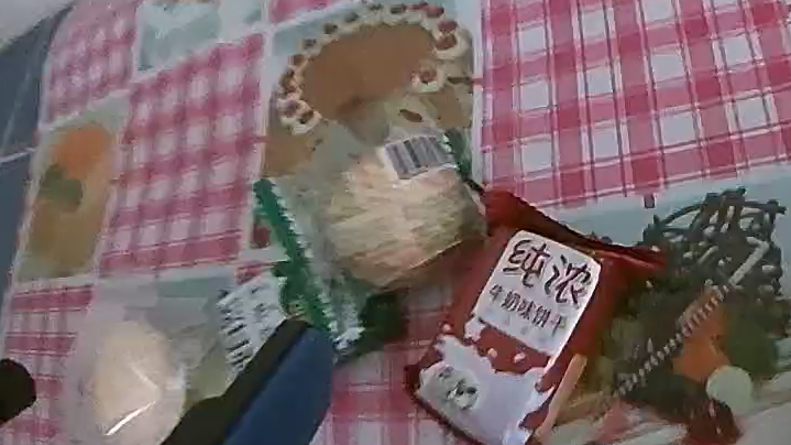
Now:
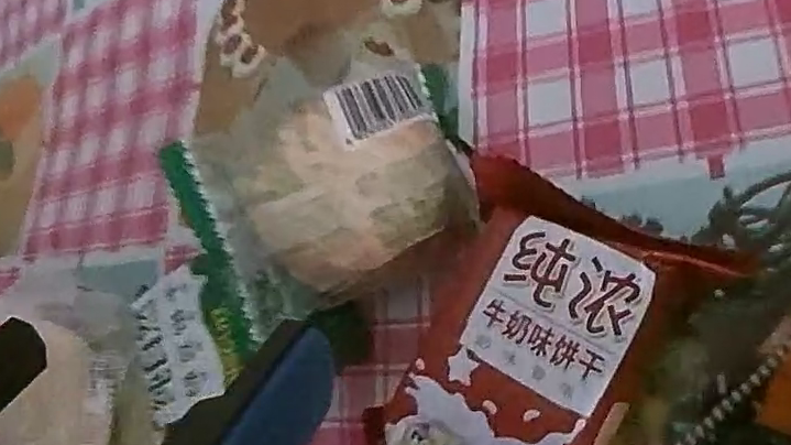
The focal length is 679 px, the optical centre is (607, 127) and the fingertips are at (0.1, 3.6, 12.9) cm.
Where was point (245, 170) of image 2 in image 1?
[320, 199]
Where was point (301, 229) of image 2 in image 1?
[363, 241]
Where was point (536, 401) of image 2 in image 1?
[522, 348]
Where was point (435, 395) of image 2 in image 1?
[455, 348]
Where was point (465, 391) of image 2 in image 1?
[476, 344]
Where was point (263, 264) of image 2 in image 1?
[332, 266]
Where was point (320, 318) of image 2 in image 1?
[374, 303]
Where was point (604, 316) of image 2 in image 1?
[567, 292]
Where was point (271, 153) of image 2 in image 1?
[340, 188]
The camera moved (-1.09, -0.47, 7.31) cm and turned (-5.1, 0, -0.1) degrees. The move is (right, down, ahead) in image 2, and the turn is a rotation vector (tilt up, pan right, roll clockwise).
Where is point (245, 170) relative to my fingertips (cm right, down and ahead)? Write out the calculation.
Same point in image 1: (320, 199)
Lens distortion: too large to triangulate
Estimated depth ≈ 14.7 cm
Right of the camera ≈ -8.7 cm
Down from the camera ≈ 1.0 cm
Offset = (right, down, depth) − fingertips = (-8.7, 1.0, 14.7) − (0.1, 3.6, 12.9) = (-8.8, -2.6, 1.8) cm
If I closed now, would that point be between the fingertips? no
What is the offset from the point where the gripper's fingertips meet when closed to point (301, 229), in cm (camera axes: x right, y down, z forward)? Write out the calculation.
Same point in image 1: (363, 241)
Lens distortion: too large to triangulate
Estimated depth ≈ 14.1 cm
Right of the camera ≈ -6.9 cm
Down from the camera ≈ 2.3 cm
Offset = (right, down, depth) − fingertips = (-6.9, 2.3, 14.1) − (0.1, 3.6, 12.9) = (-7.0, -1.3, 1.2) cm
If I closed now, would that point be between the fingertips? no
